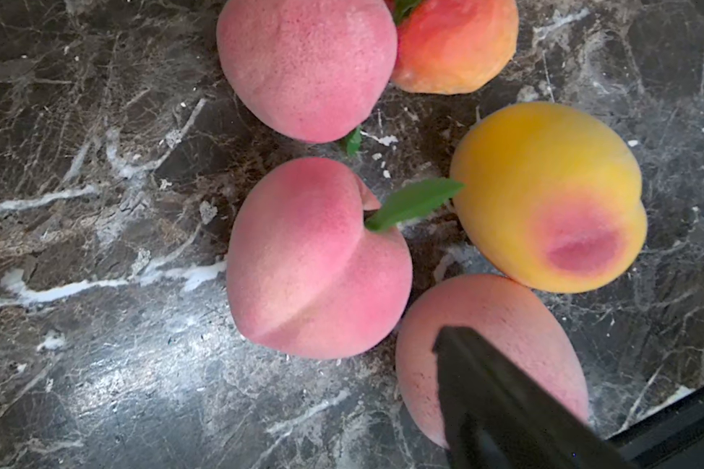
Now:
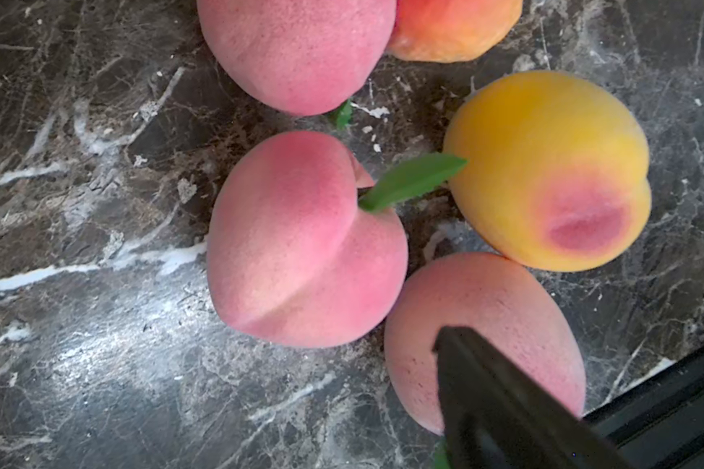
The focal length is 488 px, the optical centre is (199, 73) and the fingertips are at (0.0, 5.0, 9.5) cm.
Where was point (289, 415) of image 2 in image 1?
[305, 430]
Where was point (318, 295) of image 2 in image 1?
[327, 307]
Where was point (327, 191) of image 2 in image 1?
[335, 211]
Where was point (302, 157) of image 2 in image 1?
[312, 180]
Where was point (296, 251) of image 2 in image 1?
[306, 266]
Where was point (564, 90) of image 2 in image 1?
[559, 120]
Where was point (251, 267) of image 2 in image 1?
[266, 280]
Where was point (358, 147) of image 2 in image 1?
[369, 173]
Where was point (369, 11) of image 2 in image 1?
[371, 49]
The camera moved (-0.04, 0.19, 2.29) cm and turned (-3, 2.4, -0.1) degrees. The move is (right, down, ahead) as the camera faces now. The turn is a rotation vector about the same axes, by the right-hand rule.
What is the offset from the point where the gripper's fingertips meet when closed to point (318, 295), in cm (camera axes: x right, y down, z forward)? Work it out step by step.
Match in image 1: (327, 307)
Lens distortion: small, but non-square pixels can throw off triangulation
Estimated depth ~ 16.8 cm
Right of the camera ~ 4.1 cm
Down from the camera ~ 7.2 cm
Offset = (right, down, depth) - fingertips = (4.1, 7.2, 16.8) - (0.0, 5.0, 9.5) = (4.1, 2.2, 7.3) cm
Is that point where the fingertips would close? no
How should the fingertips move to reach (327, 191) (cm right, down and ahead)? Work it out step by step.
Match in image 1: (335, 211)
Lens distortion: small
Corrected for the turn = (335, 211) rotated by (3, -2.4, 0.1) degrees = (311, 183)
Parallax in x = 311 - 327 = -16 px
Pixels from centre = 311 - 199 = 112 px
Depth = (focal length * move right - pixels from centre * move ahead) / parallax = (488 * (-0.04) - 112 * 2.29) / (-16) = (-19.52 - 256.48) / (-16) = -276 / (-16) = 17.2 cm
Right of the camera ~ 4.5 cm
Down from the camera ~ 3.9 cm
Offset = (right, down, depth) - fingertips = (4.5, 3.9, 17.2) - (0.0, 5.0, 9.5) = (4.5, -1.1, 7.7) cm
Is that point where the fingertips would close? no
